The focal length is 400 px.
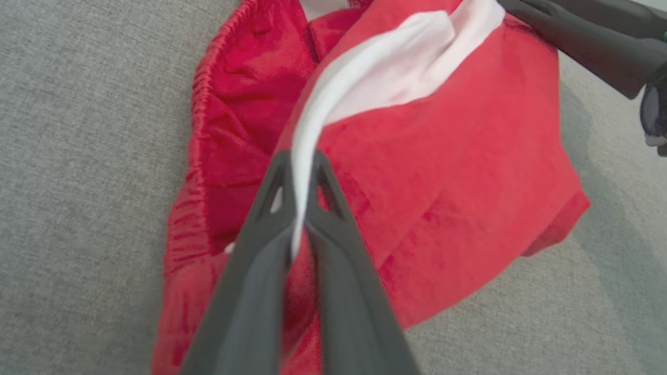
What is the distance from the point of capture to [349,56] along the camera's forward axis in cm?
11.0

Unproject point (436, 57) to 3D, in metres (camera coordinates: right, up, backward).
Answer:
(0.039, 0.049, -0.148)

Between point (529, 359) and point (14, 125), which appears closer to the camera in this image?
point (14, 125)

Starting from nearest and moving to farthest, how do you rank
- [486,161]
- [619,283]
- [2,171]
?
[2,171] → [486,161] → [619,283]

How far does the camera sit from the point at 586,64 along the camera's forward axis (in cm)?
19.8

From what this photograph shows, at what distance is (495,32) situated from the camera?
0.609ft

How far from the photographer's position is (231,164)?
0.14 metres

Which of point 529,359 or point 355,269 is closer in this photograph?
point 355,269

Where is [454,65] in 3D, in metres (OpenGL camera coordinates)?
(0.047, 0.047, -0.152)

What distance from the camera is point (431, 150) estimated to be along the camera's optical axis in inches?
4.91

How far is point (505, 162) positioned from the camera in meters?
0.15

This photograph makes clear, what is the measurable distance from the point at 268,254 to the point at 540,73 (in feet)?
0.57

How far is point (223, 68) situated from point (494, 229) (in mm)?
114

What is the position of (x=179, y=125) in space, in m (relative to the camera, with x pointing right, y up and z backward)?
(-0.058, 0.023, -0.142)

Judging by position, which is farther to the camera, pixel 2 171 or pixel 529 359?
pixel 529 359

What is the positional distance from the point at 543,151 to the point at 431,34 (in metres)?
0.07

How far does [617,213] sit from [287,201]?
0.28 m

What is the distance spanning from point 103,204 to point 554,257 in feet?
0.75

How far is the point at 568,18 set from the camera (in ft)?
0.63

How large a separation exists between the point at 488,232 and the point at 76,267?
134mm

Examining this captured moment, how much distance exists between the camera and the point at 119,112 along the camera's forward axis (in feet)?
0.43

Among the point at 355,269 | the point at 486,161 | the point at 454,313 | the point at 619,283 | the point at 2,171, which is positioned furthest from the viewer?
the point at 619,283

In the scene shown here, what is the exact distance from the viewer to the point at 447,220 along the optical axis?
0.13m
